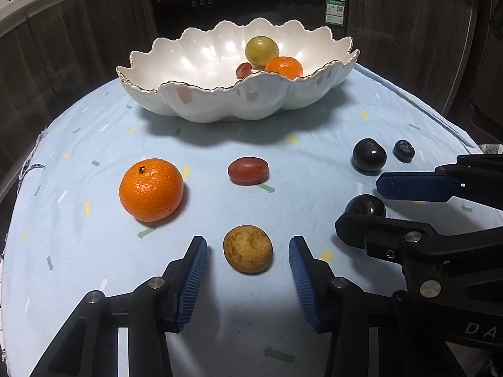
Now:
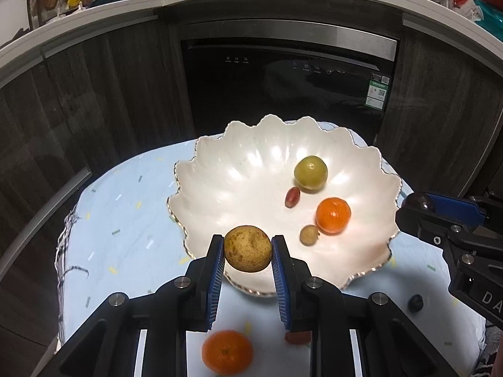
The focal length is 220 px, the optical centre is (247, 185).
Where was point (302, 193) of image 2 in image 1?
[255, 69]
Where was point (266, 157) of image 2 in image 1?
[221, 50]
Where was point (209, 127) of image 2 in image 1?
hidden
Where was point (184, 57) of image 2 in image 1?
[155, 10]
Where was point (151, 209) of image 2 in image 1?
[111, 107]
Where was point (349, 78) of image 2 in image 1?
[307, 0]
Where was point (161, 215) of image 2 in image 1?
[119, 108]
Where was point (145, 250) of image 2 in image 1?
[98, 133]
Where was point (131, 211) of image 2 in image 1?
[93, 114]
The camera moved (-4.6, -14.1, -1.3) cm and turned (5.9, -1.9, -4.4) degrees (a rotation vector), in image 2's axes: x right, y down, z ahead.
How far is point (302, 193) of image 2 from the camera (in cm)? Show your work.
In image 1: (255, 69)
Lens distortion: too large to triangulate
Depth by eye ≈ 30.7 cm
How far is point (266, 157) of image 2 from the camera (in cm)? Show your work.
In image 1: (221, 50)
Lens distortion: too large to triangulate
Depth by eye ≈ 34.8 cm
